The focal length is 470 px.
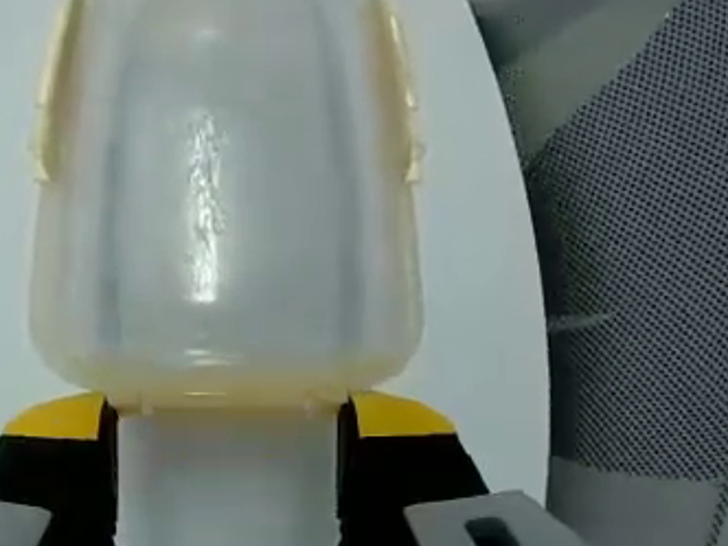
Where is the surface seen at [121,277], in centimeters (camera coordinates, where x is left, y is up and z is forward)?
(8.8, -0.4, 15.6)

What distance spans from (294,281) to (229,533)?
0.376 feet

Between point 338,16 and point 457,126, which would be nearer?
point 338,16

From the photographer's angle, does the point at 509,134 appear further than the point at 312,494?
Yes

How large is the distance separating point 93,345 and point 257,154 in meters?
0.100

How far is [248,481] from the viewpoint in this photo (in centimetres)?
18.0

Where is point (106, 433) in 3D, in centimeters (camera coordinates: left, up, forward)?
(5.3, -3.8, 8.8)

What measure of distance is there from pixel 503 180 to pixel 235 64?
0.483 ft

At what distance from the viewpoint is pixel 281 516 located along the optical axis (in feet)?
0.595

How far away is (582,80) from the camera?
0.236m

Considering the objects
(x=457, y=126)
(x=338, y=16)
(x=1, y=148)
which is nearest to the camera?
(x=1, y=148)

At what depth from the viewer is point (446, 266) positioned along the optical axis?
219mm

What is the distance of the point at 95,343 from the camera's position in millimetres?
149

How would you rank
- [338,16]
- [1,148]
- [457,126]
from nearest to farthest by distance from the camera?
[1,148]
[338,16]
[457,126]

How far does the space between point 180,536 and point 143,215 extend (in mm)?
139

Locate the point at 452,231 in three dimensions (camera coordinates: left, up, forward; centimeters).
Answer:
(-4.3, 1.9, 22.2)

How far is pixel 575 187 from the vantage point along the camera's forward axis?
25.4 cm

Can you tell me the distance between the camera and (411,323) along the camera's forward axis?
0.676 ft

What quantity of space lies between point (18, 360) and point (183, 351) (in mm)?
79

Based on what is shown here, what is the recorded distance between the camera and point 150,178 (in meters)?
0.166

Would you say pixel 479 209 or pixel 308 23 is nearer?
pixel 308 23

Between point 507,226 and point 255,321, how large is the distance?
136 mm

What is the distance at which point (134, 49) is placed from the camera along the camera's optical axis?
16.5cm
